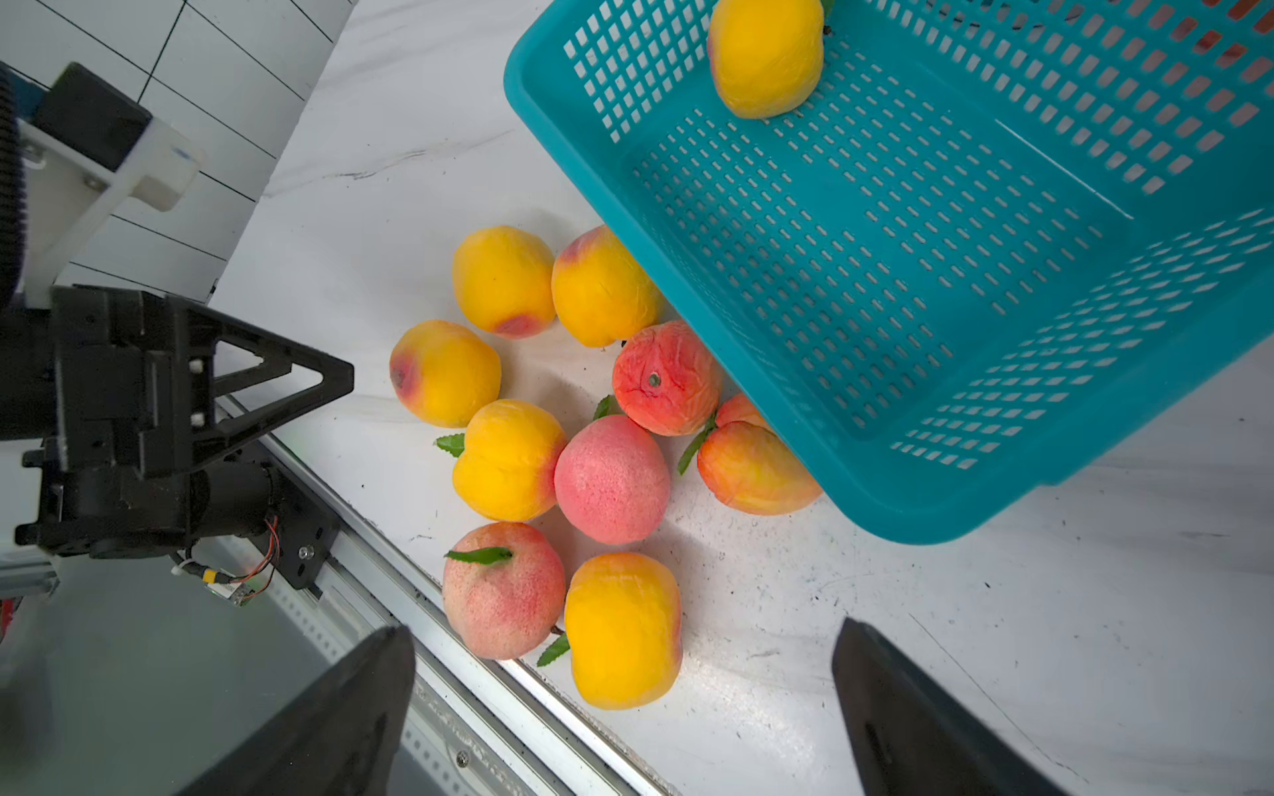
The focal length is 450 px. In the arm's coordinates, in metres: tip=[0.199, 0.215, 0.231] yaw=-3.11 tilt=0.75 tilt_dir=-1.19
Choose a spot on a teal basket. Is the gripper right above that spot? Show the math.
Teal basket: pixel (966, 261)
Spot straight below the gripper: (726, 558)
Gap right in the picture ≈ 0.155 m
Gap up in the picture ≈ 0.171 m
Picture right, in the arm's axes = (cos(yaw), sin(yaw)) = (cos(-3.11), sin(-3.11)) = (-1.000, -0.032)
Picture up, in the arm's axes = (-sin(yaw), cos(yaw)) = (0.032, -1.000)
Move = gap right * picture right + gap up * picture up = 0.155 * (-1.000, -0.032) + 0.171 * (0.032, -1.000) = (-0.150, -0.176) m
New position = tip + move = (0.199, 0.215) + (-0.150, -0.176) = (0.049, 0.039) m
Length of the move = sqrt((-0.150)^2 + (-0.176)^2) = 0.231 m
Lined up (within 0.02 m)? 0.231 >= 0.02, so no
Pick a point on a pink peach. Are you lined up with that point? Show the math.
Pink peach: pixel (612, 482)
Spot straight below the gripper: (726, 558)
Gap right in the picture ≈ -0.057 m
Gap up in the picture ≈ 0.043 m
Picture right, in the arm's axes = (cos(yaw), sin(yaw)) = (cos(-3.11), sin(-3.11)) = (-1.000, -0.032)
Picture up, in the arm's axes = (-sin(yaw), cos(yaw)) = (0.032, -1.000)
Move = gap right * picture right + gap up * picture up = -0.057 * (-1.000, -0.032) + 0.043 * (0.032, -1.000) = (0.058, -0.041) m
New position = tip + move = (0.199, 0.215) + (0.058, -0.041) = (0.257, 0.174) m
Length of the move = sqrt(0.058^2 + (-0.041)^2) = 0.071 m
Lined up (within 0.02 m)? 0.071 >= 0.02, so no
